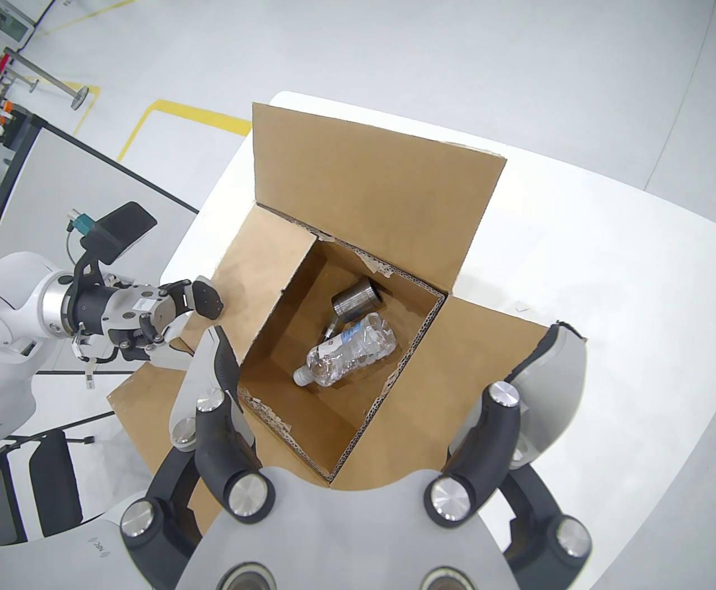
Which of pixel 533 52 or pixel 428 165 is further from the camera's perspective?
pixel 533 52

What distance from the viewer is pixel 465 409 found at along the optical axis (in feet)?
0.66

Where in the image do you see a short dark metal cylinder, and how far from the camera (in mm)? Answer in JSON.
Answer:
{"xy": [356, 300], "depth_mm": 430}

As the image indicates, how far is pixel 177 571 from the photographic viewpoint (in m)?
0.06

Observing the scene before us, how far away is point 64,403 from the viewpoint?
1760 millimetres

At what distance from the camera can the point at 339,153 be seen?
275 mm

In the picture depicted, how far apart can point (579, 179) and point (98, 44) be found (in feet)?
16.94

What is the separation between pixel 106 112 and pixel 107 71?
788 millimetres

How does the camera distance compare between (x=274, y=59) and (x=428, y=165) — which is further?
(x=274, y=59)

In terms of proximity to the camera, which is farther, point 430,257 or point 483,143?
point 483,143

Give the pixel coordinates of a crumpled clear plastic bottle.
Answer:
[349,349]

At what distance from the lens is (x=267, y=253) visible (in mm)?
364

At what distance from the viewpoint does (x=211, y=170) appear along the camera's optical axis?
5.288 feet

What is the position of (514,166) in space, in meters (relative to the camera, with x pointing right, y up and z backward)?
(0.266, 0.218, -0.423)

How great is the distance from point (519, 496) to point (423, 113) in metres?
1.50

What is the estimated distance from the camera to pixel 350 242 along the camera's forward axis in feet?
1.05

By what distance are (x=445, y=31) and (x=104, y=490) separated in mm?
3170

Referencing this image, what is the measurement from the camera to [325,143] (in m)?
0.28

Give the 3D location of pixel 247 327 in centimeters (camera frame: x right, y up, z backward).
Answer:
(-14.0, -3.9, -35.4)
